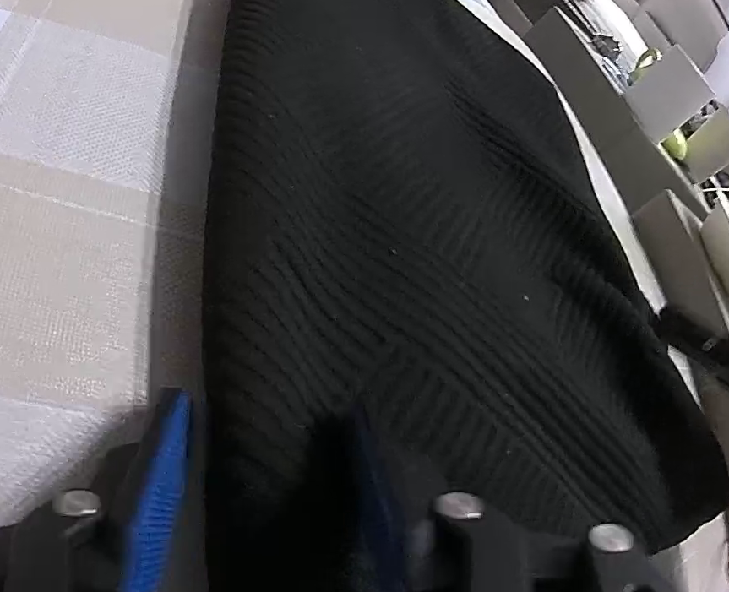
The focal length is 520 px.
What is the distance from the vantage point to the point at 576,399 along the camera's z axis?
0.612 feet

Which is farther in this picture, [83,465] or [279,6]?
[279,6]

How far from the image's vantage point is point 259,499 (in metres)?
0.105

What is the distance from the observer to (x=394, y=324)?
14.8 cm

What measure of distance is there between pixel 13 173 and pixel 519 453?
6.93 inches

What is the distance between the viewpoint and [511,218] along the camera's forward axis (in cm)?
22.8

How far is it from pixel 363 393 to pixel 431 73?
0.179 m

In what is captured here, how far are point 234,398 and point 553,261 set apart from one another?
0.571ft

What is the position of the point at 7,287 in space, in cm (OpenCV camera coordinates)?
(-8.9, -0.1, 10.9)

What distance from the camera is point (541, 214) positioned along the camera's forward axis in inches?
9.56

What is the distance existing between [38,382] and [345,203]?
10.3 cm

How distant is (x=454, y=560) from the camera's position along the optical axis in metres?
0.072

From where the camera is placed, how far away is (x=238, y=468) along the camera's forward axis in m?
0.106

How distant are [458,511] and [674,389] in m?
0.205

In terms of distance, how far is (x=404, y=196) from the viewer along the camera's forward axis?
0.179 m

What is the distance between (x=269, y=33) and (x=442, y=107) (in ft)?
0.305

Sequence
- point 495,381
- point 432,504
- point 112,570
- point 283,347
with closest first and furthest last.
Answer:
point 112,570 → point 432,504 → point 283,347 → point 495,381

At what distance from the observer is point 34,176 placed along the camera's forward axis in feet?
0.420

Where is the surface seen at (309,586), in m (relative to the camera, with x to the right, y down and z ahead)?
(-0.010, 0.064, 0.101)

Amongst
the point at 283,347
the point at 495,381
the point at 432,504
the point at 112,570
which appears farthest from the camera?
the point at 495,381

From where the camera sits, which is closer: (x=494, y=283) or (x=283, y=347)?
(x=283, y=347)

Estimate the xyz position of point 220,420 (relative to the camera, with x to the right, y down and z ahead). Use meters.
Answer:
(-0.031, 0.028, 0.110)

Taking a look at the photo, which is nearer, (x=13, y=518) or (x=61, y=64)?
(x=13, y=518)
